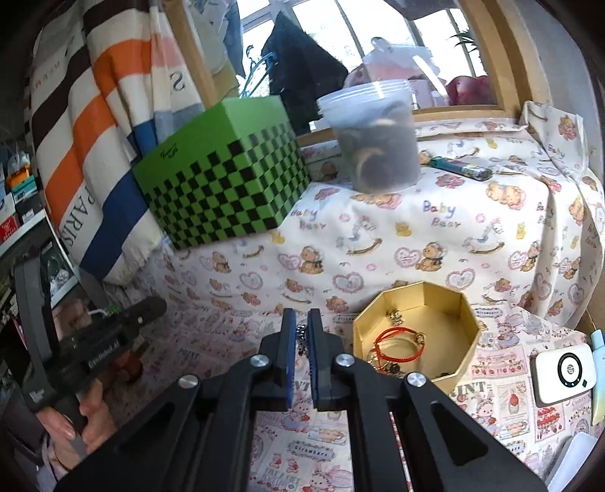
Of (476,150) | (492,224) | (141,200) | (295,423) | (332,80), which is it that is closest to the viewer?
(492,224)

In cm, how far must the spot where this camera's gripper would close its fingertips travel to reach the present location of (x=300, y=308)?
19.4

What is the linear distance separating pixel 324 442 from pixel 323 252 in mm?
193

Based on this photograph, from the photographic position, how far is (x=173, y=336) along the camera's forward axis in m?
0.354

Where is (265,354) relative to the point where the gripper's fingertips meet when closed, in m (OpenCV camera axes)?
(-0.015, 0.003, -0.043)

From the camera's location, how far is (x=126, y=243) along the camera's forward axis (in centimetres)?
28.0

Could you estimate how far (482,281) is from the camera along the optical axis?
20.1 centimetres

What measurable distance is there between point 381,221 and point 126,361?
422mm

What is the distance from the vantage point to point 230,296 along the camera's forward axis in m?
0.350

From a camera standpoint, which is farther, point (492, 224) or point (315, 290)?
point (315, 290)

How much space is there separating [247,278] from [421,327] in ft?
0.756

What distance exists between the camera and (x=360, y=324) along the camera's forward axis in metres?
0.230

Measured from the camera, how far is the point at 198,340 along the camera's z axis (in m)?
0.326

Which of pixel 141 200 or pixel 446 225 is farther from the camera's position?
pixel 141 200

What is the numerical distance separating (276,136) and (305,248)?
13.0 cm

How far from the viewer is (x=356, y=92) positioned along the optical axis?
158mm

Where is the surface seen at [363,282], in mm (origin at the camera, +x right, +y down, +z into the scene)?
(71, 31, 254)

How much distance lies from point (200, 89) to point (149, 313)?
38.7 centimetres

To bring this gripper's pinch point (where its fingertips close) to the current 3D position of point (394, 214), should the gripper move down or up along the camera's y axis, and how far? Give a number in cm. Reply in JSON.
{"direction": "up", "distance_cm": 7.4}

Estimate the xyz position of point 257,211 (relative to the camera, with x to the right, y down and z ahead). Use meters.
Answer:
(-0.042, -0.041, 0.217)

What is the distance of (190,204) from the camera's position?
0.235 m

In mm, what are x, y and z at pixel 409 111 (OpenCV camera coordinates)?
(100, -132, 166)

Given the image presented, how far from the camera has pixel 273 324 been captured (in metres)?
0.314

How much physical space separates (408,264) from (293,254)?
0.414 feet

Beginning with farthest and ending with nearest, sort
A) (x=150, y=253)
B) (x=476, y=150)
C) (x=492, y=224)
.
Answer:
(x=150, y=253), (x=476, y=150), (x=492, y=224)

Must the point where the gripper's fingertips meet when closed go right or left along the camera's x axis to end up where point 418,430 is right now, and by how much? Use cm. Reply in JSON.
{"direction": "right", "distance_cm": 3.3}

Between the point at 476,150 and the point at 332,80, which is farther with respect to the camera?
the point at 332,80
